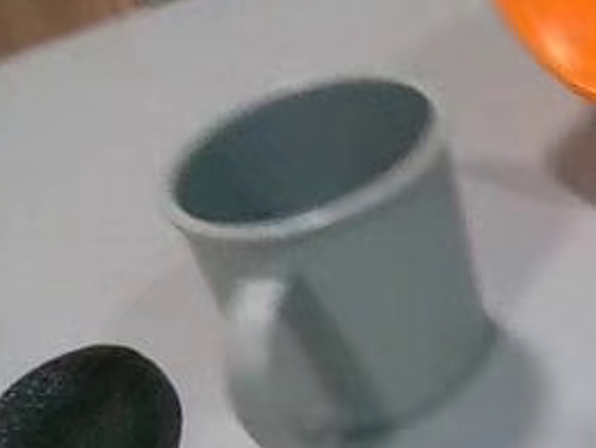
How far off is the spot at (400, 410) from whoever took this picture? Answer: 271 mm
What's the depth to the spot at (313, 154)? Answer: 301 mm
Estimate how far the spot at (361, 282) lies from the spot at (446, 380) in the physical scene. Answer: 54 mm
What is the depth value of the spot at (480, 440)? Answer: 263 mm
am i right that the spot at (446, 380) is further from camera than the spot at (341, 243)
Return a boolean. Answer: true
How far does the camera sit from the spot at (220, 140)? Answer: 294 mm
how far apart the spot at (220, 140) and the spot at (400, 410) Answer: 99 mm
